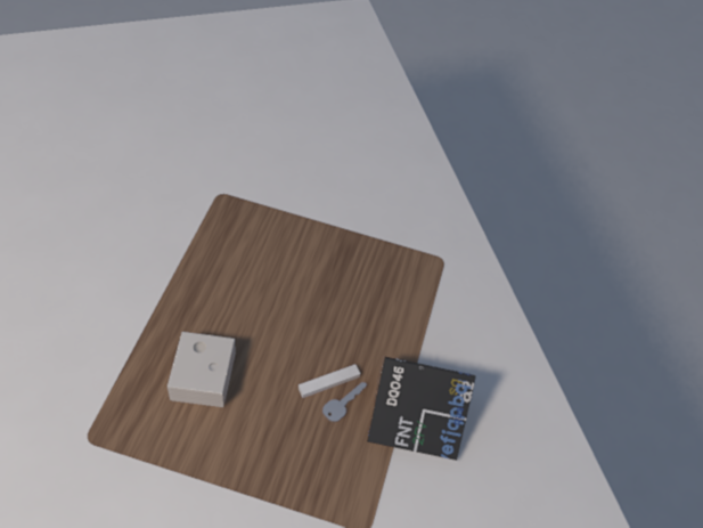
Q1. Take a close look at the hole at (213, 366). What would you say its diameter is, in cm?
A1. 1

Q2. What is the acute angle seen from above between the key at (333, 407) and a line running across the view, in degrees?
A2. 44

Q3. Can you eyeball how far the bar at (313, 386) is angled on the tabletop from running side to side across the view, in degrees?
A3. 24

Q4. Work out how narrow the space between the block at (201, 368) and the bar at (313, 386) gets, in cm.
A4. 7

